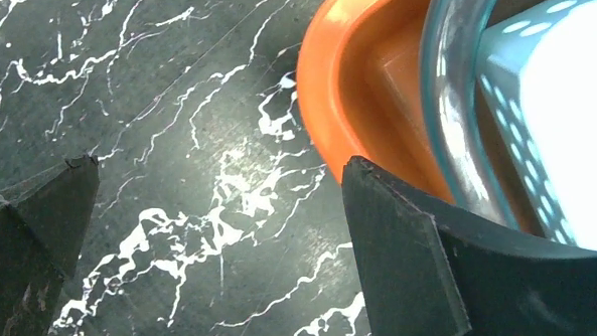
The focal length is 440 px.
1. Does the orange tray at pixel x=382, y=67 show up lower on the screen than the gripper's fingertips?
No.
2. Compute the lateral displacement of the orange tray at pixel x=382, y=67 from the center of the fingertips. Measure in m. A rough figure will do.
Best guess: 0.09 metres to the right.
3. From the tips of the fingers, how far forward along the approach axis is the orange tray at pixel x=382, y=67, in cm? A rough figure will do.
The orange tray at pixel x=382, y=67 is 10 centimetres ahead.
